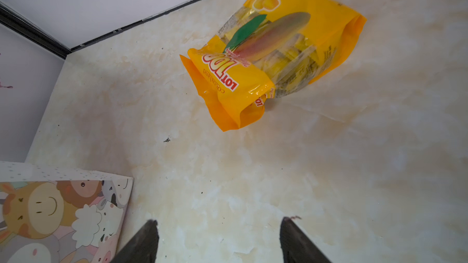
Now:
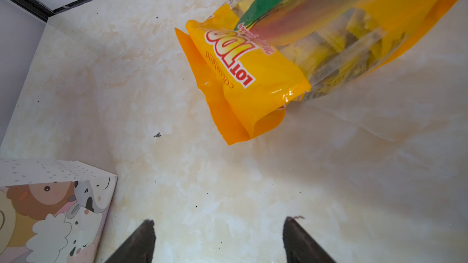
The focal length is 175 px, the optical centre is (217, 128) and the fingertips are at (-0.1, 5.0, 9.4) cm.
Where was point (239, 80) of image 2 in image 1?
[228, 86]
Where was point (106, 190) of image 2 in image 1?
[125, 190]
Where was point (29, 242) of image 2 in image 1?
[73, 224]
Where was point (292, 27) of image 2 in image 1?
[261, 48]
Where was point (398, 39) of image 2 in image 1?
[327, 50]
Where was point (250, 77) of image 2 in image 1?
[235, 83]
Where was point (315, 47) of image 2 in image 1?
[278, 59]
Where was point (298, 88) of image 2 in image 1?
[266, 86]
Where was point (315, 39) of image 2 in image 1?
[277, 54]
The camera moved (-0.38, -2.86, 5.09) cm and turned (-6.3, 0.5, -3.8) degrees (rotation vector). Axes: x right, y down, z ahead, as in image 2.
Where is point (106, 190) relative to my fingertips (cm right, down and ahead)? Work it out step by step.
Same point in image 1: (125, 190)
Lens distortion: small
With the camera's turn undone = (125, 190) rotated by (6.3, -0.5, 3.8) degrees = (123, 163)
Disparity in y = 163 - 190 = -27 px
Pixels from centre = 163 - 128 = 35 px
Depth = (focal length * move down - pixels from centre * move ahead) / disparity = (175 * (-2.86) - 35 * 5.09) / (-27) = (-500.5 - 178.15) / (-27) = -678.65 / (-27) = 25.1 cm
Right of the camera ~ -15.9 cm
Down from the camera ~ 8.4 cm
Offset = (right, down, depth) - fingertips = (-15.9, 8.4, 25.1) - (-0.1, 5.0, 9.4) = (-15.8, 3.4, 15.7) cm
Between the fingers? no
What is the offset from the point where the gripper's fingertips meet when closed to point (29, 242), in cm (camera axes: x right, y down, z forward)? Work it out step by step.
Same point in image 1: (73, 224)
Lens distortion: small
With the camera's turn undone = (73, 224) rotated by (6.3, -0.5, 3.8) degrees = (72, 192)
Disparity in y = 192 - 242 = -50 px
Pixels from centre = 192 - 128 = 64 px
Depth = (focal length * move down - pixels from centre * move ahead) / disparity = (175 * (-2.86) - 64 * 5.09) / (-50) = (-500.5 - 325.76) / (-50) = -826.26 / (-50) = 16.5 cm
Right of the camera ~ -17.7 cm
Down from the camera ~ 10.1 cm
Offset = (right, down, depth) - fingertips = (-17.7, 10.1, 16.5) - (-0.1, 5.0, 9.4) = (-17.6, 5.1, 7.1) cm
Between the fingers? no
